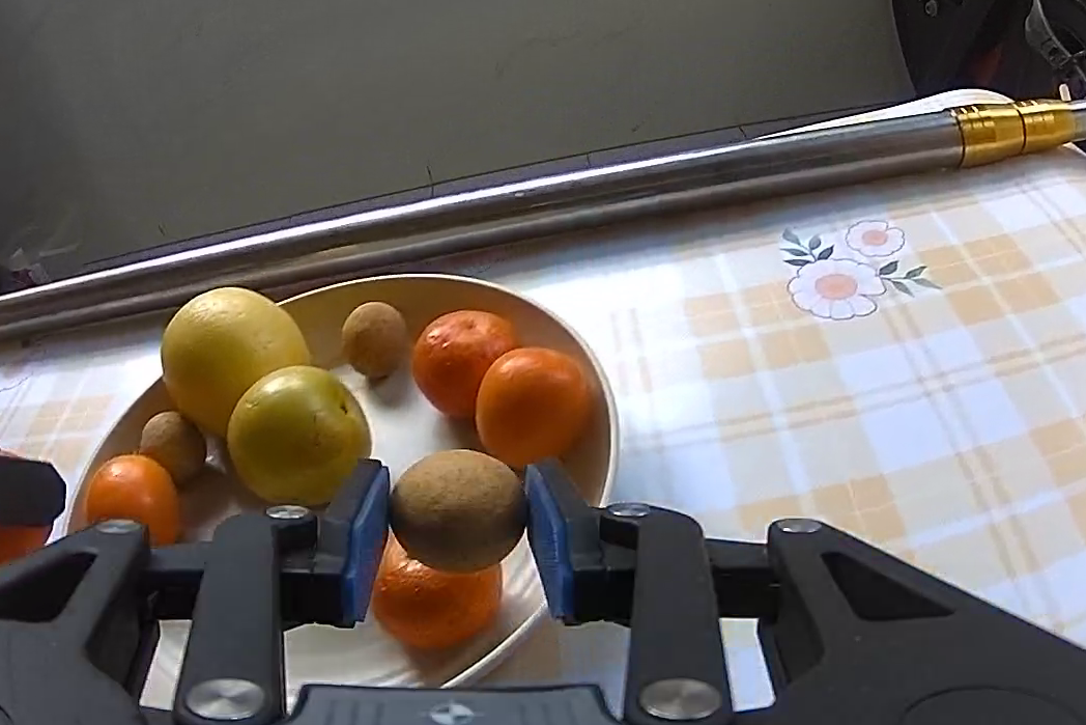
the brown kiwi at (458, 508) width estimate	2cm
the brown kiwi at (458, 508) depth from viewpoint	12cm
